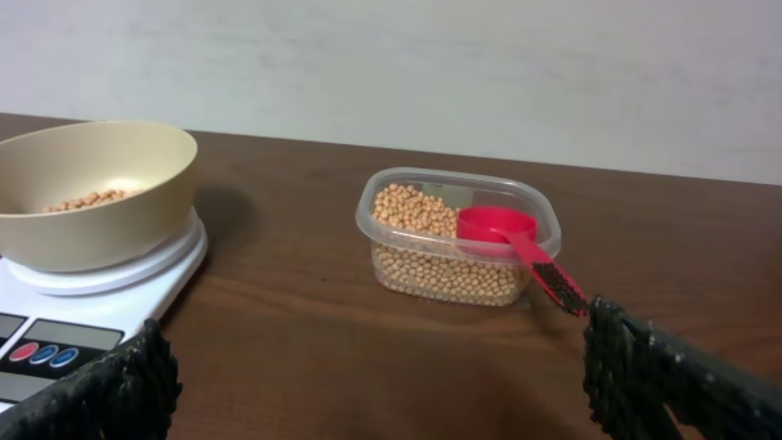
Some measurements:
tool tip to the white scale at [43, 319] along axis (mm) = 153
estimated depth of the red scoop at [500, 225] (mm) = 356
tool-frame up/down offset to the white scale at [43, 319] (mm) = 118 down
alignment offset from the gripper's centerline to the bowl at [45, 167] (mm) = 285 left / 49 down
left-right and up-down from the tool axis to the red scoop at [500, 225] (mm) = 113 right / 92 down
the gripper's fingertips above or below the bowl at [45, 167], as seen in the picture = below
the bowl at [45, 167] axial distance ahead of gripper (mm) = 271
